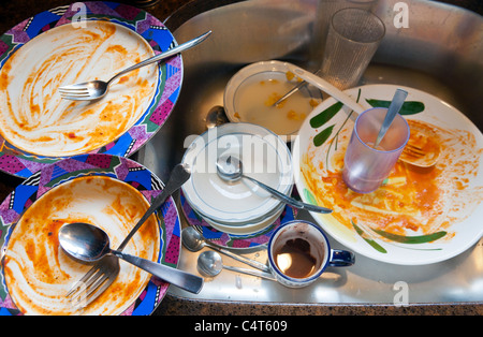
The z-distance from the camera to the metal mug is 66.0 centimeters.
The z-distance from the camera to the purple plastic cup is 64.8 centimeters.
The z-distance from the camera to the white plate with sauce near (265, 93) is 81.9 centimeters.
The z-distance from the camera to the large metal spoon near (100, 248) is 62.7 centimeters.
